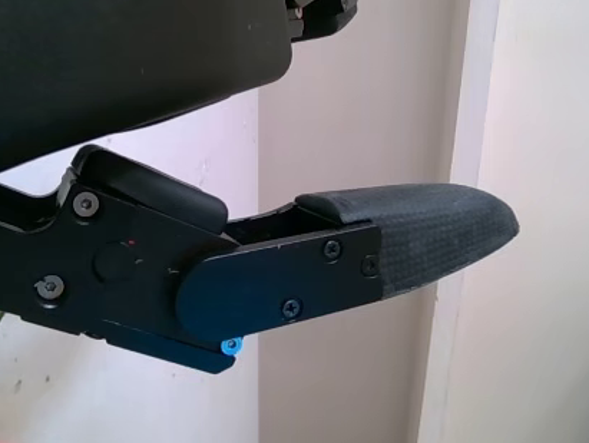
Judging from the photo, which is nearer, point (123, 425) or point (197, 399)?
point (123, 425)

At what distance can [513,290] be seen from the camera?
2.982ft

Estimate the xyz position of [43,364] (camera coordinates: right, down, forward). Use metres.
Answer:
(-0.122, 0.070, 0.267)

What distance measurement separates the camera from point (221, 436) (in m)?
0.570

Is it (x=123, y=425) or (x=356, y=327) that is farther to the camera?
(x=356, y=327)

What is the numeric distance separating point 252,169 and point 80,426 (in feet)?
1.203

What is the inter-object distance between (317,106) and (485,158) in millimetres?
257

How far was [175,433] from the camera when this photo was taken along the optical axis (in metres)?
0.449

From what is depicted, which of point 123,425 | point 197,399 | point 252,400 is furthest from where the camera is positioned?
point 252,400

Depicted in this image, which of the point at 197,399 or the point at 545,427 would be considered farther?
the point at 545,427

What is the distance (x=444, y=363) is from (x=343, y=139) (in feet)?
1.058

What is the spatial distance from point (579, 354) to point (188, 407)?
72.6cm

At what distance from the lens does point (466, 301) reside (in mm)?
916

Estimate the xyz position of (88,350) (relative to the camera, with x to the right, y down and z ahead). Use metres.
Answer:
(-0.115, 0.072, 0.306)

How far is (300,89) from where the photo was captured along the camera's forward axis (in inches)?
30.64

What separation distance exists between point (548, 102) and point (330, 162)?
1.028ft

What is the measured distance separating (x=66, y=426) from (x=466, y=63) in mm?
548

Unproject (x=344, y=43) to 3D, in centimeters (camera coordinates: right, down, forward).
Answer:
(6.7, -23.9, 75.4)

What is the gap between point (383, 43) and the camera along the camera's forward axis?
2.462 feet

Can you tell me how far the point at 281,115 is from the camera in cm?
79.2

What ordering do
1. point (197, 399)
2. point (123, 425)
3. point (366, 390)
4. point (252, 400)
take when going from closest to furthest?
point (123, 425)
point (197, 399)
point (252, 400)
point (366, 390)

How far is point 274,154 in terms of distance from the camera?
31.94 inches

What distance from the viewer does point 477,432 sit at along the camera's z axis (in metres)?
0.999
